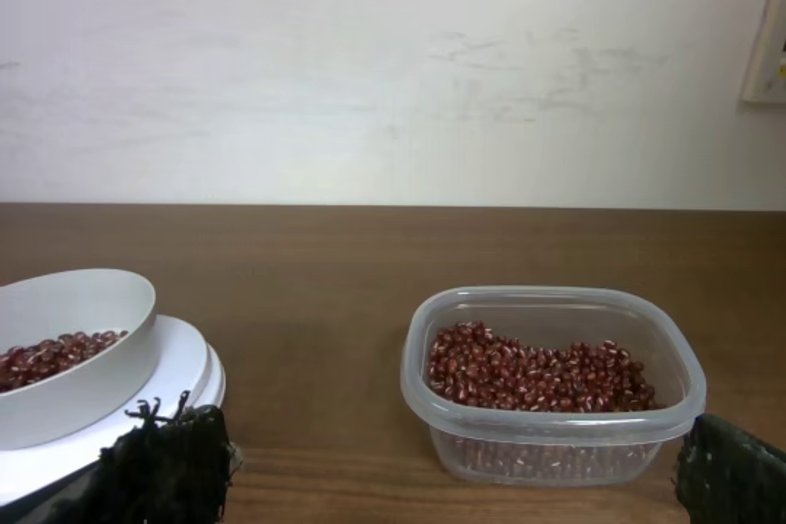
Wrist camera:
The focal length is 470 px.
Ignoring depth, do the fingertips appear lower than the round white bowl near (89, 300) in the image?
yes
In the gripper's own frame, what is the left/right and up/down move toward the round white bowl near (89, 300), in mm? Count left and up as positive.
250, -82
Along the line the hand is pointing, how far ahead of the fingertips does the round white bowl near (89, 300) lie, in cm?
20.0
